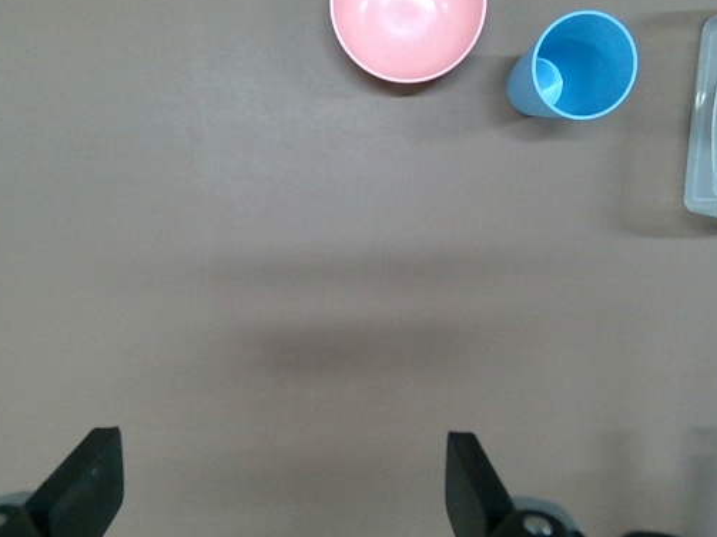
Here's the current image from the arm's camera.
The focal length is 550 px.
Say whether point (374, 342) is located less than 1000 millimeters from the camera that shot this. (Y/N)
Y
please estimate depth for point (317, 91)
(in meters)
0.526 meters
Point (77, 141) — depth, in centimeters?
51.9 centimeters
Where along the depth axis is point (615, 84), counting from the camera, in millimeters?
454 millimeters
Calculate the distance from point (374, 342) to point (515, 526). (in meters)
0.463 meters
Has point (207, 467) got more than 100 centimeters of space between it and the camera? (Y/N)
N
